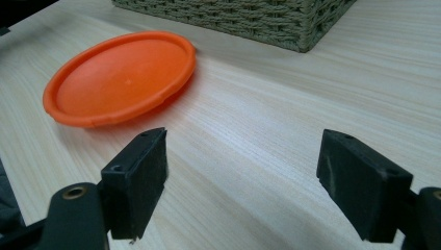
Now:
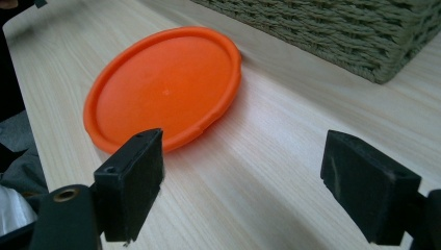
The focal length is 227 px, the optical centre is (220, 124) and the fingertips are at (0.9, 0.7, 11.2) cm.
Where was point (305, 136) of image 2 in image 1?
[248, 97]
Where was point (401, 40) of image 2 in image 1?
[306, 9]
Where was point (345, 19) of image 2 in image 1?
[267, 2]
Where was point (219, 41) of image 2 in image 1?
[176, 40]
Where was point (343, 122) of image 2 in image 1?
[278, 82]
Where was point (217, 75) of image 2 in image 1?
[174, 64]
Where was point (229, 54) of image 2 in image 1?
[185, 49]
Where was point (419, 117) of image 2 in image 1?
[333, 70]
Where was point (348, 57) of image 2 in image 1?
[277, 34]
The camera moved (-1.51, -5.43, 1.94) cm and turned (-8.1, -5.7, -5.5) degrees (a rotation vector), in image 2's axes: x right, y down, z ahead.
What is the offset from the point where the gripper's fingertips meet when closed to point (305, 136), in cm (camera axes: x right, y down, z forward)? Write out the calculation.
In image 1: (248, 97)
Lens distortion: small
With the camera's turn undone = (248, 97) rotated by (8.1, 5.7, 5.5) degrees = (277, 67)
Shift in y = 67 - 136 = -69 px
Pixels from centre = 67 - 124 = -57 px
Depth = (focal length * move down - pixels from centre * move ahead) / shift = (227 * (-5.43) - (-57) * 1.94) / (-69) = (-1232.61 - (-110.58)) / (-69) = -1122.03 / (-69) = 16.3 cm
Right of the camera = (x - centre x) * depth / focal length = (305 - 220) * 16.3 / 227 = 6.1 cm
Down from the camera = (y - centre y) * depth / focal length = (136 - 124) * 16.3 / 227 = 0.9 cm
Offset = (right, down, depth) - fingertips = (6.1, 0.9, 16.3) - (0.9, 0.7, 11.2) = (5.2, 0.2, 5.1) cm
Is that point where the fingertips would close? no
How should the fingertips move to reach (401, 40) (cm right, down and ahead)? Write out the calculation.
In image 1: (306, 9)
Lens distortion: small
With the camera's turn undone = (306, 9) rotated by (8.1, 5.7, 5.5) degrees = (356, -30)
Shift in y = -30 - 40 = -70 px
Pixels from centre = -30 - 124 = -154 px
Depth = (focal length * move down - pixels from centre * move ahead) / shift = (227 * (-5.43) - (-154) * 1.94) / (-70) = (-1232.61 - (-298.76)) / (-70) = -933.85 / (-70) = 13.3 cm
Right of the camera ~ 10.8 cm
Down from the camera ~ -5.0 cm
Offset = (right, down, depth) - fingertips = (10.8, -5.0, 13.3) - (0.9, 0.7, 11.2) = (9.9, -5.7, 2.1) cm
Is that point where the fingertips would close? no
